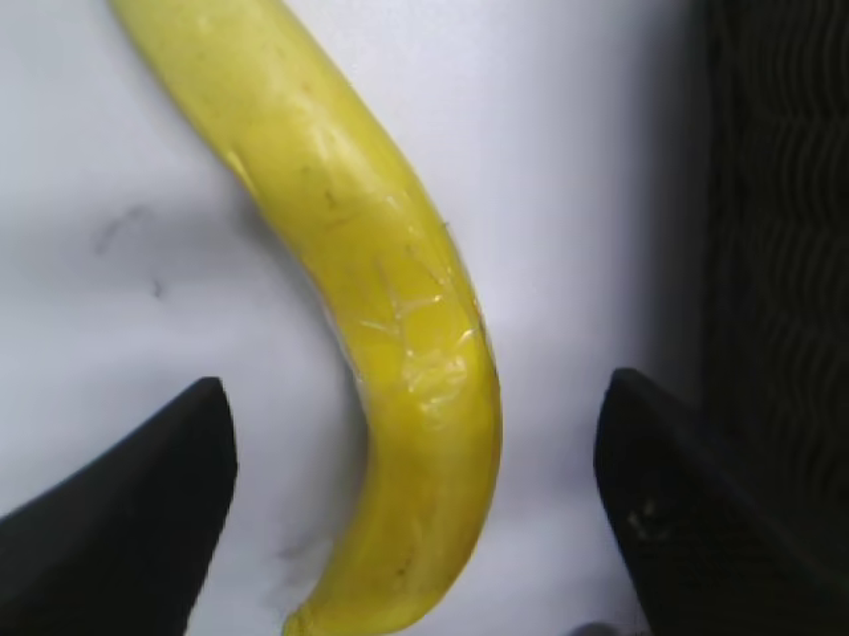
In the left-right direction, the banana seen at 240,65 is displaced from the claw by 3 centimetres left.
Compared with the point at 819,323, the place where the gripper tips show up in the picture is lower.
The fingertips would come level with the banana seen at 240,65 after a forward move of 2 centimetres.
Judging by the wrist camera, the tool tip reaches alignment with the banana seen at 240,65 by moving up.
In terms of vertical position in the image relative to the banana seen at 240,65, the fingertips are further down.
